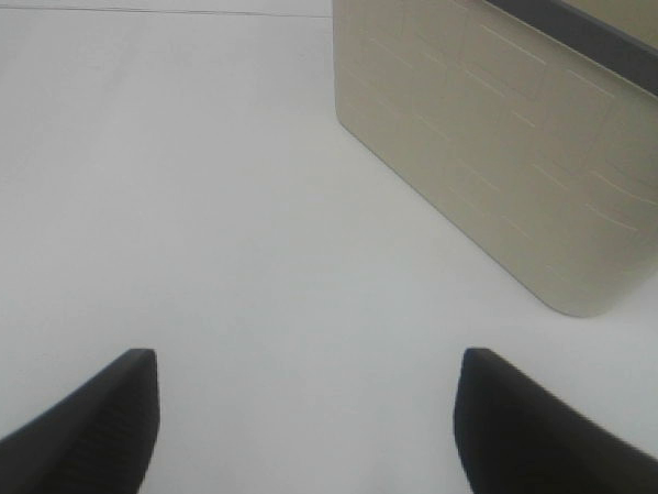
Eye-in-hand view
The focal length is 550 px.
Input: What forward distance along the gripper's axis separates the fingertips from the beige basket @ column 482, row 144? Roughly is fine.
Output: 0.28 m
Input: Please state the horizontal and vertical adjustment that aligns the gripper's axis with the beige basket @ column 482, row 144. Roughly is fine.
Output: Right by 0.13 m, up by 0.00 m
